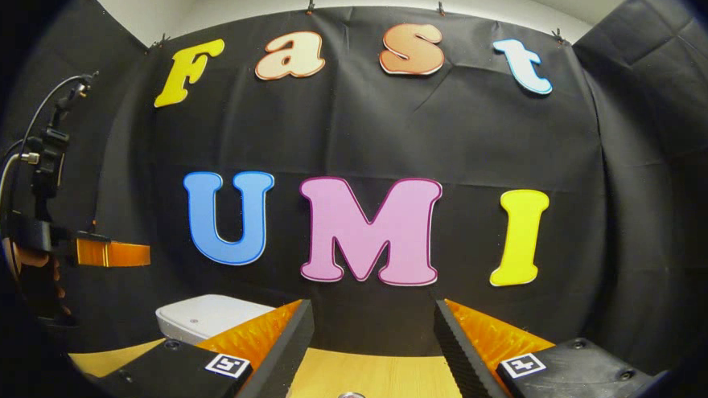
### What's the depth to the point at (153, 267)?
622 mm

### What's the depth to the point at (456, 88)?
627 mm

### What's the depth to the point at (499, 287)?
582 mm

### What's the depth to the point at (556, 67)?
598 mm

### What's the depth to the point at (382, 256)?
618 mm

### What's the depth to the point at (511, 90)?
603 mm

